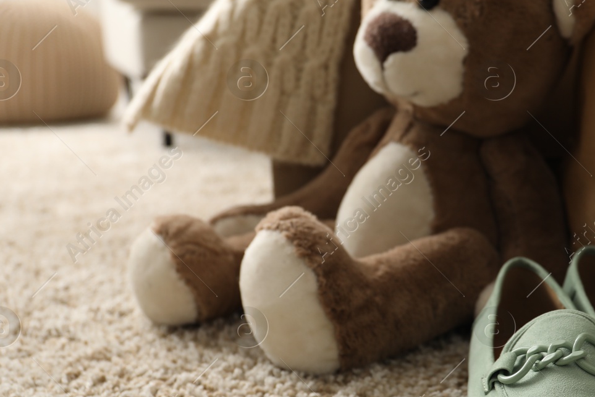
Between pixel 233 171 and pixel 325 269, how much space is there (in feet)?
3.06

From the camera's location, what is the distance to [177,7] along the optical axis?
1571 millimetres

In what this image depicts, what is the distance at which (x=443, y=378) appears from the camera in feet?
2.12

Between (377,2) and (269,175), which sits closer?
(377,2)

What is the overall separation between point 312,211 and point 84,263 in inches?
14.0

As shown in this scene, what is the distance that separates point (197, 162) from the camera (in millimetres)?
1655

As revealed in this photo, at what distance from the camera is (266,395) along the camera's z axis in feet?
2.07

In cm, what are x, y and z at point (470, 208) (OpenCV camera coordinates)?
(19, 1, 77)

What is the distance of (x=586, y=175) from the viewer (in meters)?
0.74

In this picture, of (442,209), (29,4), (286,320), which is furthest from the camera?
(29,4)

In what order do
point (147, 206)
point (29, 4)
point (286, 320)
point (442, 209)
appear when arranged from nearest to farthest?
1. point (286, 320)
2. point (442, 209)
3. point (147, 206)
4. point (29, 4)

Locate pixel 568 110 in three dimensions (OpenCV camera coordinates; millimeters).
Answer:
(336, -110, 849)

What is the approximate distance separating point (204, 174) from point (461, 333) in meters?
0.88

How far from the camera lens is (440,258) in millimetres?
713

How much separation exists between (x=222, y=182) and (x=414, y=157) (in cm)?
72

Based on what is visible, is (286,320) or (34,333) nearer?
(286,320)

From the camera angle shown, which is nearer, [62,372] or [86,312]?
[62,372]

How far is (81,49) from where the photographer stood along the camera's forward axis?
87.8 inches

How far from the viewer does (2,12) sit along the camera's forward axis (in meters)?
2.19

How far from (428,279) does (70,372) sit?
354 millimetres

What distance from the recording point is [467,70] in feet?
2.32

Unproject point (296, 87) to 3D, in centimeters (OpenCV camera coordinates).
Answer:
(0, -14, 88)

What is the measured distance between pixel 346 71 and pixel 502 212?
266mm
